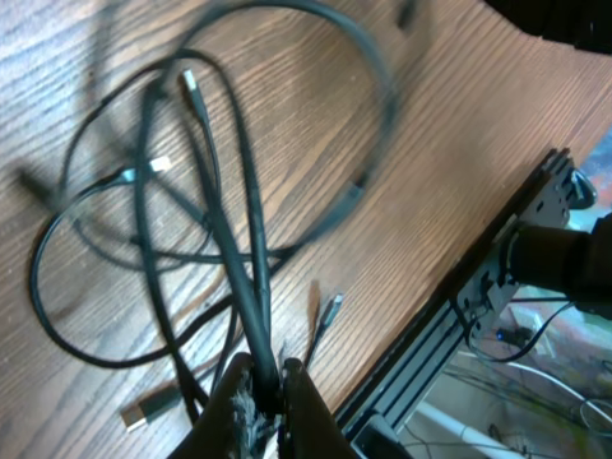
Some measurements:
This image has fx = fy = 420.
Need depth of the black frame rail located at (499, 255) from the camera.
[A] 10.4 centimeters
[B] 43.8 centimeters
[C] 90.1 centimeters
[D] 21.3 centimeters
[B] 43.8 centimeters
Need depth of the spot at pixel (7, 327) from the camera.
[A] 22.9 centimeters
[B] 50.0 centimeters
[A] 22.9 centimeters
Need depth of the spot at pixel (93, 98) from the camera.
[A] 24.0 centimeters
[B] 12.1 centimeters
[A] 24.0 centimeters
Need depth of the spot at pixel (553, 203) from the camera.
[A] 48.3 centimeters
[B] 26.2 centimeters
[A] 48.3 centimeters
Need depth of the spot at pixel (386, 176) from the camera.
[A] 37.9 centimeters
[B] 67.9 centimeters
[A] 37.9 centimeters
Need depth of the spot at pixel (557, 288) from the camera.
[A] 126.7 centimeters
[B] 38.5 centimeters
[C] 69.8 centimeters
[B] 38.5 centimeters
